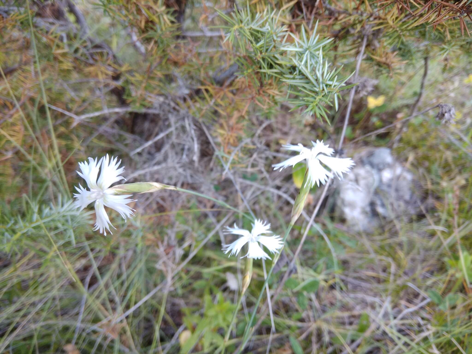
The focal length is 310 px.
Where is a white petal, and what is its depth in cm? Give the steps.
Pixel: (337, 164)
Edge pixels: (317, 157), (349, 168)
Size in pixels = √((349 - 317)² + (168 - 157)²) = 34 px
Real size ≈ 1.3 cm
Depth = focal length × real size / size in pixels = 310 × 1.3 / 34 = 11.9 cm
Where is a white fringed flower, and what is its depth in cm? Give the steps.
Pixel: (102, 190)
Edge pixels: (95, 157), (110, 233)
Size in pixels = √((110 - 95)² + (233 - 157)²) = 77 px
Real size ≈ 3.0 cm
Depth = focal length × real size / size in pixels = 310 × 3.0 / 77 = 12.1 cm
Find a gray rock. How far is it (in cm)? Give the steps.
Pixel: (376, 191)
Edge pixels: (344, 218), (406, 168)
Size in pixels = √((406 - 344)² + (218 - 168)²) = 80 px
Real size ≈ 6.4 cm
Depth = focal length × real size / size in pixels = 310 × 6.4 / 80 = 24.8 cm
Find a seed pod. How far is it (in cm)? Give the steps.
Pixel: (139, 188)
Edge pixels: (108, 190), (174, 187)
Size in pixels = √((174 - 108)² + (190 - 187)²) = 66 px
Real size ≈ 2.5 cm
Depth = focal length × real size / size in pixels = 310 × 2.5 / 66 = 11.7 cm
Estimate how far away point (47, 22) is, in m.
0.171
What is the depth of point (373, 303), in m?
0.215
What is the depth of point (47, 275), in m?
0.198
